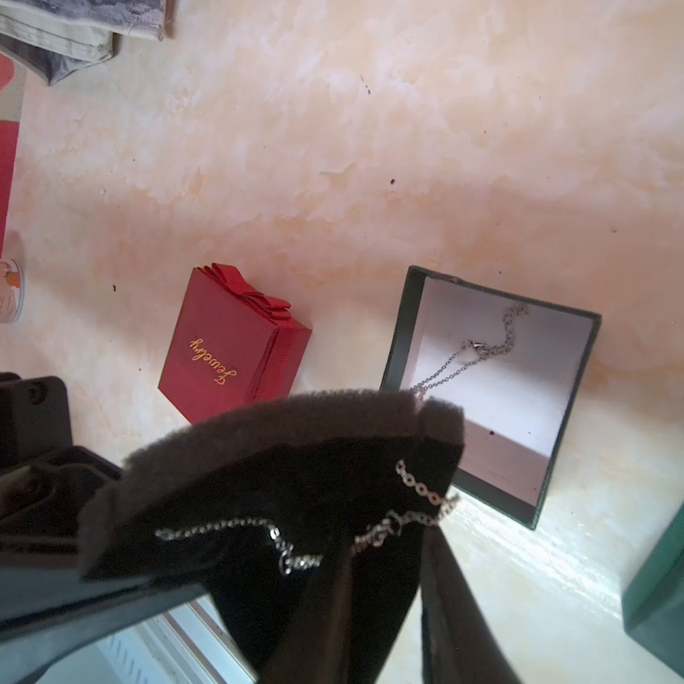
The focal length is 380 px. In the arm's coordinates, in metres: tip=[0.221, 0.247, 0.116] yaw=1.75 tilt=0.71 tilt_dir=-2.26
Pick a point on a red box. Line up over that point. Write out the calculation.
Red box: pixel (240, 340)
Where the gripper would land: (383, 549)
Offset right in the picture ≈ -0.131 m
Offset up in the picture ≈ 0.052 m
Picture right, in the arm's axes = (cos(yaw), sin(yaw)) = (cos(1.75), sin(1.75)) = (-0.178, 0.984)
Picture up, in the arm's axes = (-sin(yaw), cos(yaw)) = (-0.984, -0.178)
Move = offset right * picture right + offset up * picture up = -0.131 * (-0.178, 0.984) + 0.052 * (-0.984, -0.178) = (-0.028, -0.138) m
Goal = tip + move = (0.221, 0.247) + (-0.028, -0.138) = (0.193, 0.109) m
Distance to move = sqrt((-0.028)^2 + (-0.138)^2) = 0.141 m
Lined up already (within 0.02 m)? 0.141 >= 0.02, so no
